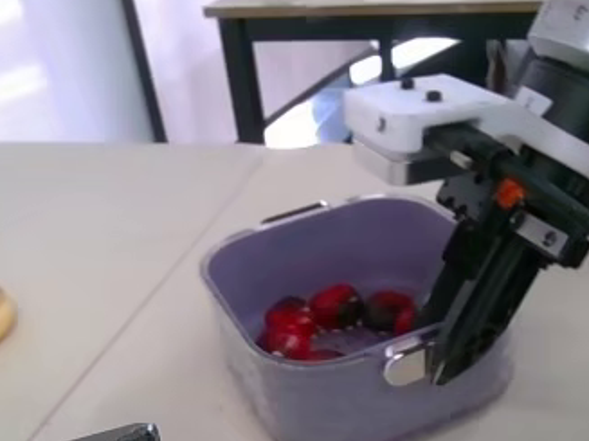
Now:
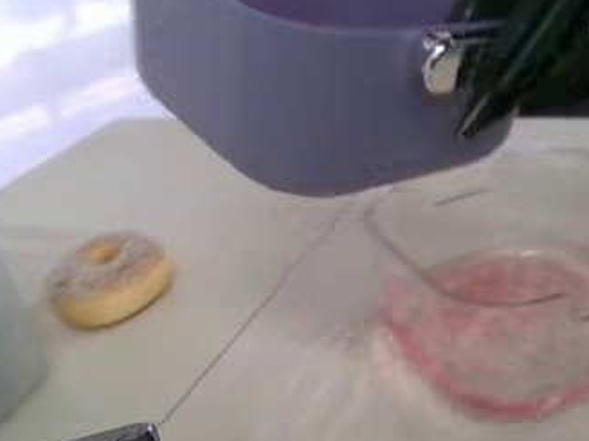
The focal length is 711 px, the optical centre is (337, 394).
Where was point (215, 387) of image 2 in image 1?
[54, 439]
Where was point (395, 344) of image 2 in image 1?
[233, 391]
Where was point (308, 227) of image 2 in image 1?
[155, 268]
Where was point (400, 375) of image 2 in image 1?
[237, 421]
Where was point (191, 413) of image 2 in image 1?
out of view
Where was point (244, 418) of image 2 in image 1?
out of view
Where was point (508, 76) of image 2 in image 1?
moved
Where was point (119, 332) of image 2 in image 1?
out of view
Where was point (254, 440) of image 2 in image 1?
out of view
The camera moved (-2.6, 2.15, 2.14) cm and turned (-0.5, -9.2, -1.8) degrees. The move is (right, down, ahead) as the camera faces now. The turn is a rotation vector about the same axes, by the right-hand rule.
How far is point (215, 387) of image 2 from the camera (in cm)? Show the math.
Match in image 1: (54, 439)
Lens distortion: small
Corrected for the turn = (54, 439) rotated by (0.5, 9.2, 1.8) degrees = (178, 424)
Shift in x = 178 − 215 = -37 px
Pixels from centre = 178 − 337 = -159 px
Depth = (focal length × move right − pixels from centre × move ahead) ÷ shift = (711 × (-2.6) − (-159) × 2.14) ÷ (-37) = (-1848.6 − (-340.26)) ÷ (-37) = -1508.34 ÷ (-37) = 40.8 cm
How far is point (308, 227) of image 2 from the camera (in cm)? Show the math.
Match in image 1: (155, 268)
Lens distortion: small
Corrected for the turn = (155, 268) rotated by (0.5, 9.2, 1.8) degrees = (277, 261)
Shift in y = 261 − 227 = 34 px
Pixels from centre = 261 − 394 = -133 px
Depth = (focal length × move down − pixels from centre × move ahead) ÷ shift = (711 × 2.15 − (-133) × 2.14) ÷ 34 = (1528.65 − (-284.62)) ÷ 34 = 1813.27 ÷ 34 = 53.3 cm
